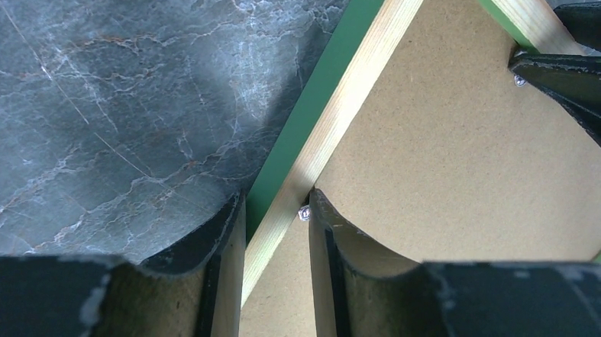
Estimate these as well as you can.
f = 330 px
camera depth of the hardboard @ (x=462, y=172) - 192mm
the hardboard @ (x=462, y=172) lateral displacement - right: 107mm
